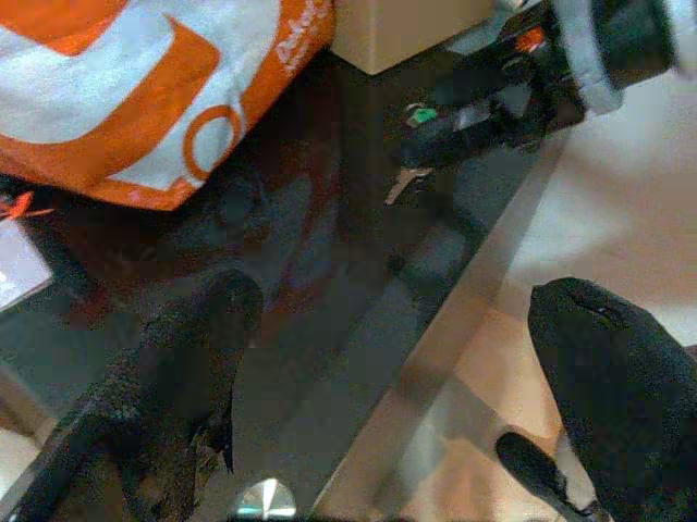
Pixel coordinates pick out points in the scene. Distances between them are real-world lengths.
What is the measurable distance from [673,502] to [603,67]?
0.596 ft

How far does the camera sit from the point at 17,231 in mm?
316

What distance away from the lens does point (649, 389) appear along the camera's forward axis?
2.57 inches

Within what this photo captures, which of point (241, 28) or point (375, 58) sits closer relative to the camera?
point (241, 28)

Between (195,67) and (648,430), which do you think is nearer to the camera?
(648,430)

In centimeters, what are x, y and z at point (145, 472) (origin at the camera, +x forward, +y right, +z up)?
(6.1, -2.9, -2.9)

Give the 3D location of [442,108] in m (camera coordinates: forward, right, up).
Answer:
(0.238, 0.048, 0.082)

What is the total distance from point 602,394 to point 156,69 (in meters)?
0.285

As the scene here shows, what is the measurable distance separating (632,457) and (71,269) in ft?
1.135

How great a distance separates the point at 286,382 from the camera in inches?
10.67

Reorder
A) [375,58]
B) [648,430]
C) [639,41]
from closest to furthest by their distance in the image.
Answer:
[648,430] < [639,41] < [375,58]

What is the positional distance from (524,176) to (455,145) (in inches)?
5.42

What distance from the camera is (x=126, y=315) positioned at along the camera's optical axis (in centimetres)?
29.7

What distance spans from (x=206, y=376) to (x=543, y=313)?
70 mm

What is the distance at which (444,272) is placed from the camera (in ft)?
1.009

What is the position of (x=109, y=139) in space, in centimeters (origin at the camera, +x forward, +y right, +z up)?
(26.9, -14.8, 7.4)

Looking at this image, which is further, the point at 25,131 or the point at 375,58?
the point at 375,58

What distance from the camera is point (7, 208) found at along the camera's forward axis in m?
0.324

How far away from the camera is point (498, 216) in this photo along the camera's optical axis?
1.081 feet

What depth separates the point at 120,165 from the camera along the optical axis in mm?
284

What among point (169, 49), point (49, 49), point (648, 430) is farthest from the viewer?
point (169, 49)

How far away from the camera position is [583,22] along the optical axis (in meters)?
0.181

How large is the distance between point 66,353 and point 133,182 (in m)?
0.120
